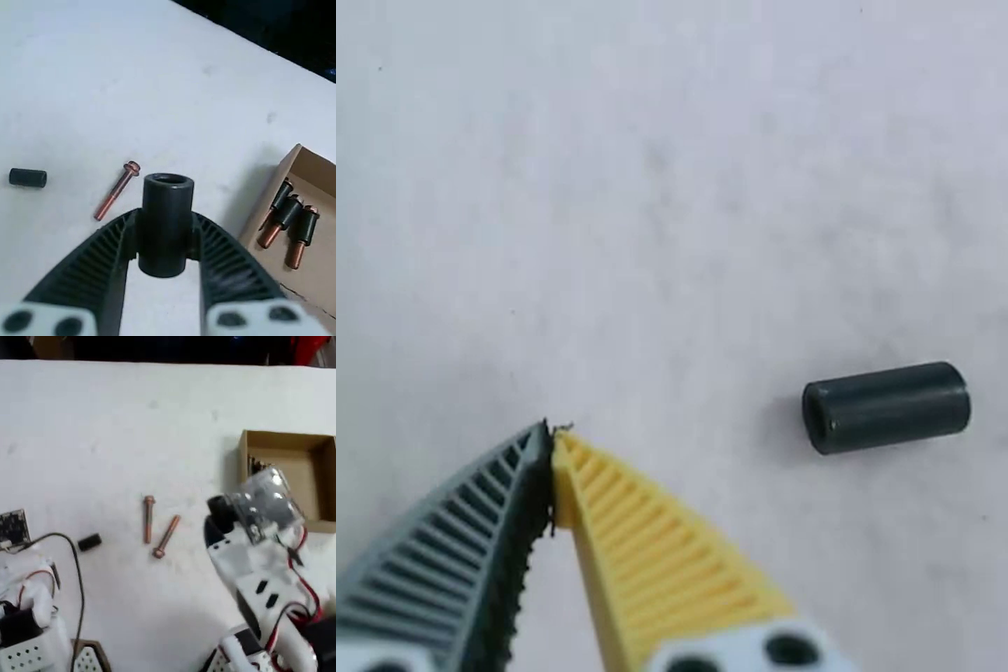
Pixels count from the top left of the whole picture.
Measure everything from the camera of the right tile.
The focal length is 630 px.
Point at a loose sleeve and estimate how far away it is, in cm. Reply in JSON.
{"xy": [887, 406], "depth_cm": 15.4}
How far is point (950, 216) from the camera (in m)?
0.185
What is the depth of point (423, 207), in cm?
18.8
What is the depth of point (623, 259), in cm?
18.2
